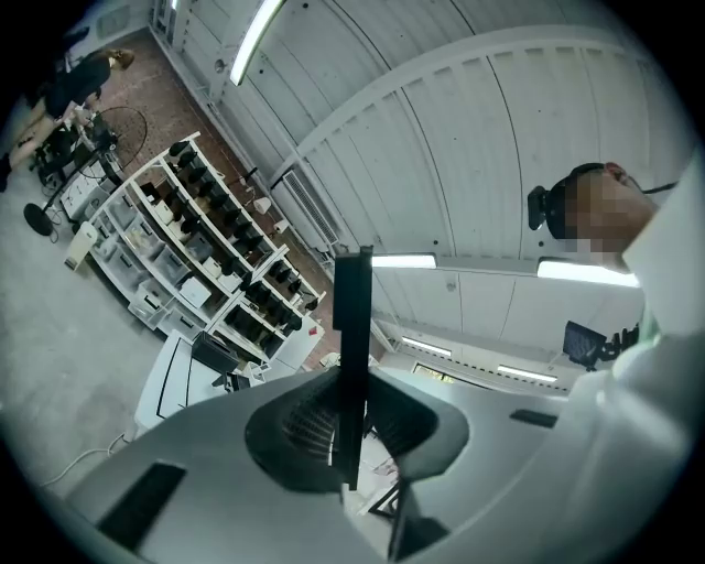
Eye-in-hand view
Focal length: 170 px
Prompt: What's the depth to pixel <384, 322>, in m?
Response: Estimated at 4.30 m.

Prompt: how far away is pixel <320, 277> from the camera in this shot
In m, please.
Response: About 3.66 m from the camera.

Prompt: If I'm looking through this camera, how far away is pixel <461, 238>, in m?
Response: Its depth is about 1.71 m.

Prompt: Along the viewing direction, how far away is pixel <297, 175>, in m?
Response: Around 2.31 m.

